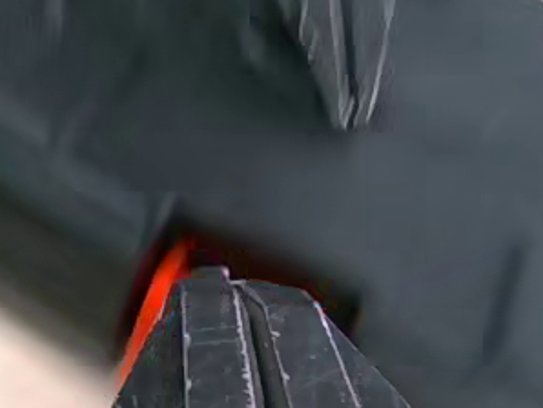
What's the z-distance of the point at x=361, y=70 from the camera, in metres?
approximately 0.145 m
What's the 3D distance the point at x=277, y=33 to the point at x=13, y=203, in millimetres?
approximately 64 mm
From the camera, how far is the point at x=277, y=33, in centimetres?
approximately 15.2 cm
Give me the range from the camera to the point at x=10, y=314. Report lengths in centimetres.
approximately 17.2 cm
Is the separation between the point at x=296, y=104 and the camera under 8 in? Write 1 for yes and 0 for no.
1
